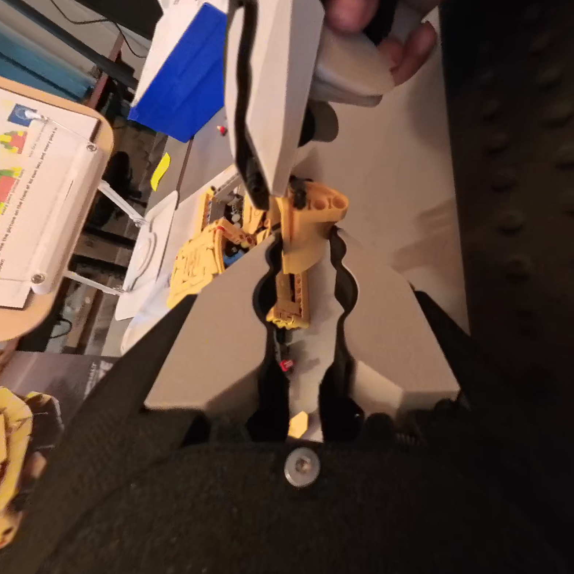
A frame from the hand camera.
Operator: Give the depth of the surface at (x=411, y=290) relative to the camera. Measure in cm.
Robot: 9.3cm
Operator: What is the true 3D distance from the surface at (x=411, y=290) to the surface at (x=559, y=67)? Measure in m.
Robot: 0.129m
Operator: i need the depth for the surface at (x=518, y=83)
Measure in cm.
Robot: 12.7cm
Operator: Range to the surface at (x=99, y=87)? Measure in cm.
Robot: 162.7cm
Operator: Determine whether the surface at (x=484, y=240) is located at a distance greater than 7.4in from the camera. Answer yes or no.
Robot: no
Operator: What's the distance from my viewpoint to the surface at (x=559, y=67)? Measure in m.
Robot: 0.113m
